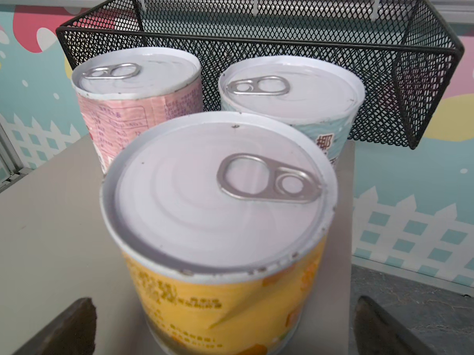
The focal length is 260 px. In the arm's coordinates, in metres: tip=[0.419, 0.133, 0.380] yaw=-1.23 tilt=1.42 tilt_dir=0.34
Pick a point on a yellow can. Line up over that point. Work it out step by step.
Yellow can: at (221, 242)
Where the gripper would land: (221, 316)
Offset right in the picture ~ 0.000 m
Offset up in the picture ~ -0.002 m
Picture right, in the arm's axes = (cos(yaw), sin(yaw)) = (cos(-1.23), sin(-1.23)) = (0.334, -0.942)
Picture up, in the arm's axes = (-sin(yaw), cos(yaw)) = (0.942, 0.334)
Move = offset right * picture right + offset up * picture up = 0.000 * (0.334, -0.942) + (-0.002) * (0.942, 0.334) = (-0.002, -0.001) m
Target = tip + move = (0.419, 0.133) + (-0.002, -0.001) = (0.417, 0.132) m
Length of the move = sqrt((-0.002)**2 + (-0.001)**2) = 0.002 m
Already lined up (within 0.02 m)? 0.002 < 0.02, so yes
